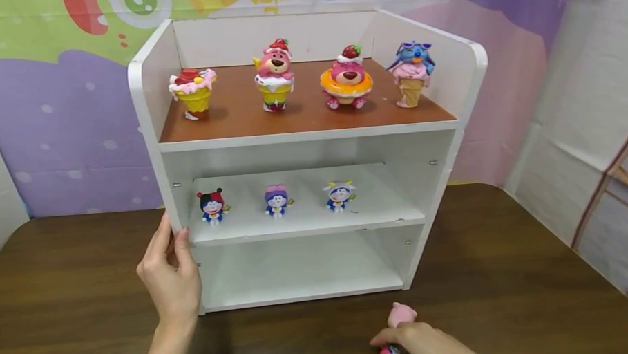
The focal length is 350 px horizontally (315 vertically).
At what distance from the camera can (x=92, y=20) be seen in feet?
1.437

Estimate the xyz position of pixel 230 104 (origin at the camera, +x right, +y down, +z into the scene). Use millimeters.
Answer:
(-95, -92, 385)

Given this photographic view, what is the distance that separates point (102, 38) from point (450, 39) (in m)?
0.453

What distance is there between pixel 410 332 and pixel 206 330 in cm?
27.5

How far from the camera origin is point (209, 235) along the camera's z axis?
0.413m

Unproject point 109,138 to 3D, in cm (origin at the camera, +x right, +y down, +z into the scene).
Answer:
(-35.2, -7.4, 56.0)

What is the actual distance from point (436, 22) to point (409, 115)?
0.928 ft

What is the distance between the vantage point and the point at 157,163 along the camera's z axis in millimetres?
320

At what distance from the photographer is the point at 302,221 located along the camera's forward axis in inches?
17.46

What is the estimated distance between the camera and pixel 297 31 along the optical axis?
51.4 centimetres

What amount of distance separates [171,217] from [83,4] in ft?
1.131

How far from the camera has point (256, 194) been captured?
19.00 inches

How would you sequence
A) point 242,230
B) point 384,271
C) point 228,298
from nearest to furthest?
point 242,230, point 228,298, point 384,271

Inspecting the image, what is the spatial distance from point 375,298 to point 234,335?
0.211m

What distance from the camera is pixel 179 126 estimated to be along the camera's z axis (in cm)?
34.4

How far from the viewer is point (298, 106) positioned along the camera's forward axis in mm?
393

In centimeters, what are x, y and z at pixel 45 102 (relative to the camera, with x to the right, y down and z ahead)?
(-42.1, -12.9, 49.6)

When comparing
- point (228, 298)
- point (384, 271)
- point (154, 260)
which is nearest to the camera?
point (154, 260)

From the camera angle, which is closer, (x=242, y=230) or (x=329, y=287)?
(x=242, y=230)

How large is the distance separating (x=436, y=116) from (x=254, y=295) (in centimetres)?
36.6

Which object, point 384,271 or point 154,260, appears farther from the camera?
point 384,271

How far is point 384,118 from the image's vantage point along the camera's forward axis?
0.384 metres

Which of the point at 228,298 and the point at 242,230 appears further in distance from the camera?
the point at 228,298
